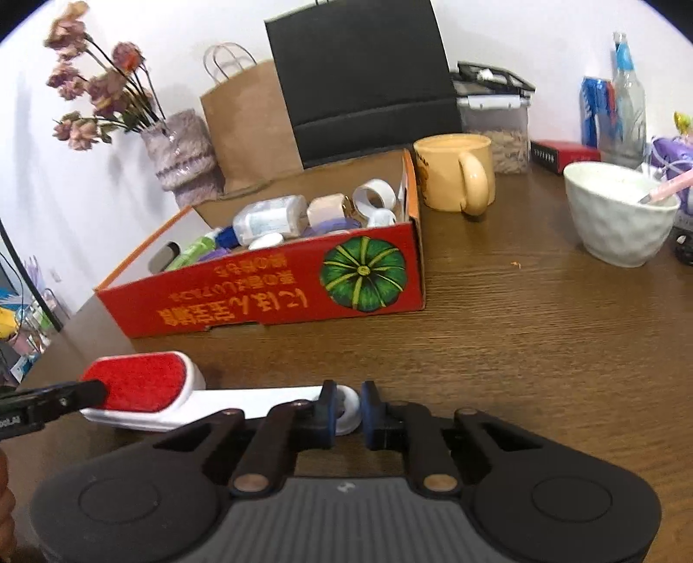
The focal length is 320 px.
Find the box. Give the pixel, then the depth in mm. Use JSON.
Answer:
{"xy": [260, 303], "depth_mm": 245}

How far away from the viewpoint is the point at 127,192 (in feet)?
2.406

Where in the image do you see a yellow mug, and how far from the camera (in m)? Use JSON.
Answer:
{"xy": [451, 173], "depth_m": 0.317}

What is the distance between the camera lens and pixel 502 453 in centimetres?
6.3

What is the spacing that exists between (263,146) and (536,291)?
502 mm

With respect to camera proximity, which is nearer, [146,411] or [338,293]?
[146,411]

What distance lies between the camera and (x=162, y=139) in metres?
0.482

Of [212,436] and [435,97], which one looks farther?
[435,97]

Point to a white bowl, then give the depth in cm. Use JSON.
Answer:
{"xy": [615, 217], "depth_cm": 17.4}

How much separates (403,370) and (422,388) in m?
0.018

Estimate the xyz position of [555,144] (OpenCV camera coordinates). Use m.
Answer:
(0.346, -0.280, 0.400)

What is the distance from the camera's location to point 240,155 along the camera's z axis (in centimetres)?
53.9

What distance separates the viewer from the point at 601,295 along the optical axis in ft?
0.625

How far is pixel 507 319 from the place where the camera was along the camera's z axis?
20.3cm

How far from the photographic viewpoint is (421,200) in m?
0.392

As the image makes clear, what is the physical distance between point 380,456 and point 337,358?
8.1 centimetres

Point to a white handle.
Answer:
(260, 401)

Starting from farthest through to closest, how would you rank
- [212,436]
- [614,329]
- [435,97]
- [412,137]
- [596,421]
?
1. [412,137]
2. [435,97]
3. [614,329]
4. [596,421]
5. [212,436]

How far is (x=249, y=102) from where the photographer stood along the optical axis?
0.470 meters

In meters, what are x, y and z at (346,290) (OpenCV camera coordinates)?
(-0.001, -0.015, 0.226)

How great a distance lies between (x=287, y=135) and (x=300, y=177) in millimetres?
156
